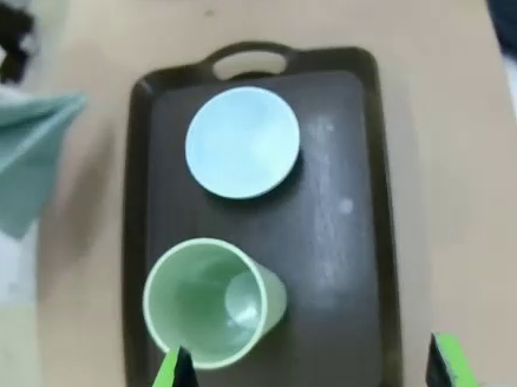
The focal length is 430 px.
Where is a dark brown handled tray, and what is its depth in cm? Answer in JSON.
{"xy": [320, 230], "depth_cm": 43.6}
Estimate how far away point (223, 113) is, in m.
0.421
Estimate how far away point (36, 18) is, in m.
1.640
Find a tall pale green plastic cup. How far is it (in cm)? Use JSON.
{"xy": [213, 301], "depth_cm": 40.0}
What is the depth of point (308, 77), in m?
0.471
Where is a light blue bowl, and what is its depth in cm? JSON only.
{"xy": [244, 135], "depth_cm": 41.3}
